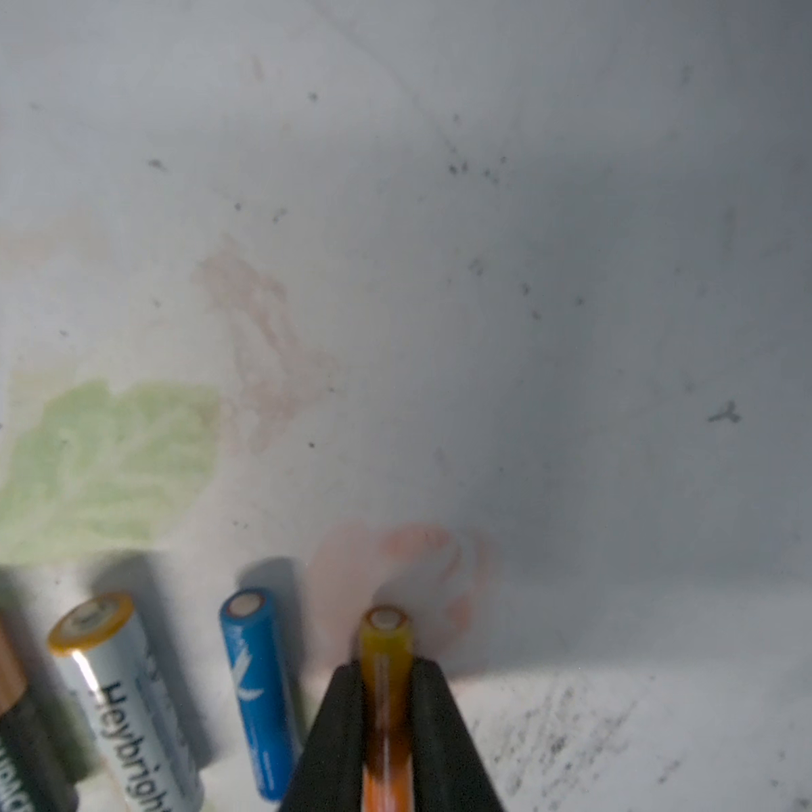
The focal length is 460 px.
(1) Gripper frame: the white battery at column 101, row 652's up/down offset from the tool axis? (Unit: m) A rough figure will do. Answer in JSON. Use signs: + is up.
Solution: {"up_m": 0.02}
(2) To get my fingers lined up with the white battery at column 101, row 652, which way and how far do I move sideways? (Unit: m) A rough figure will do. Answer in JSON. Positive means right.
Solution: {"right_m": -0.05}
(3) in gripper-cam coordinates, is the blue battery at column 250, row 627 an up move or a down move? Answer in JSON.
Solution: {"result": "up"}
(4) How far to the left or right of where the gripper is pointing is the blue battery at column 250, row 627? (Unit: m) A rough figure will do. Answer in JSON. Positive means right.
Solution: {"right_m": -0.02}
